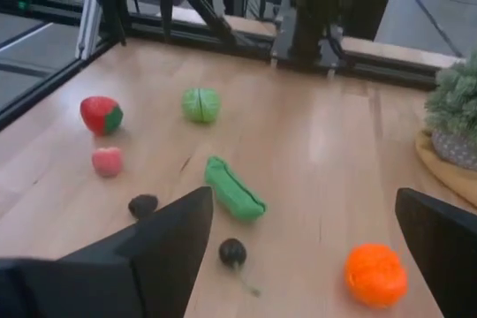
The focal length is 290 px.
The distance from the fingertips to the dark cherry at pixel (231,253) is 16.3 cm.
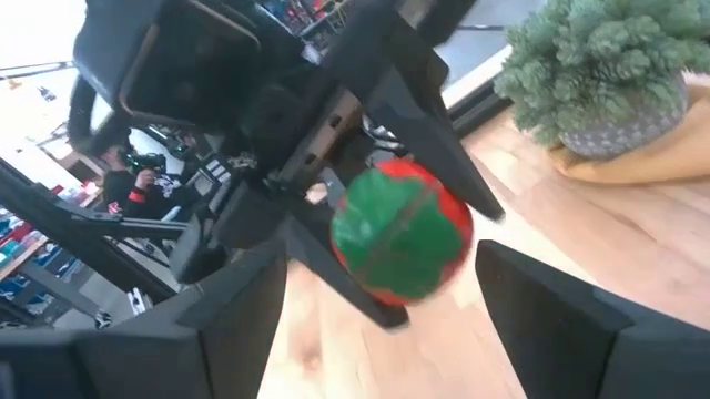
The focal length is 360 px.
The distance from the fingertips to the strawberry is 1.3 cm.
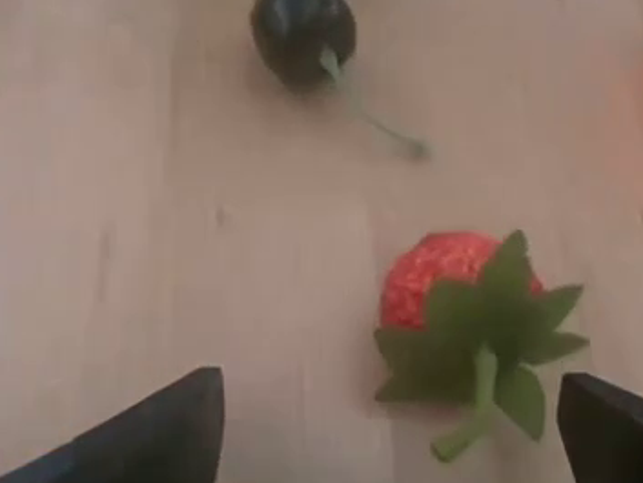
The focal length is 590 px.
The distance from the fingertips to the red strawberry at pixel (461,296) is 2.5 cm.
